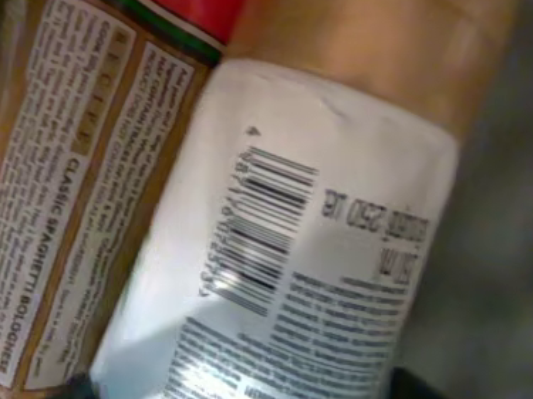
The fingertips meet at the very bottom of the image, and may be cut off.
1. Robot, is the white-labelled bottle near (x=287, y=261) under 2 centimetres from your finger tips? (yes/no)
No
